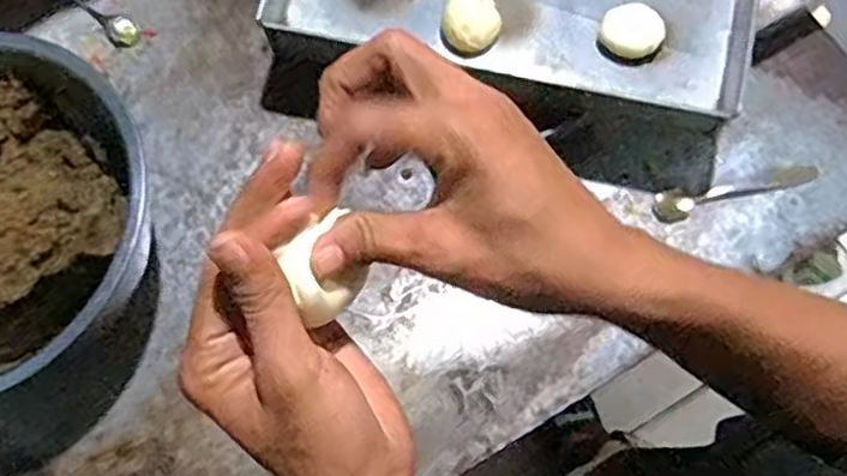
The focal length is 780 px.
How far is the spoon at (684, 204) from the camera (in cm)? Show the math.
Edges: (651, 210), (818, 176)
True size across the line of sight: about 17.0 cm
Apparent size = sqrt((818 - 651)^2 + (210 - 176)^2) = 170 px
Depth = focal length * true size / apparent size = 780 * 17.0 / 170 = 78.0 cm
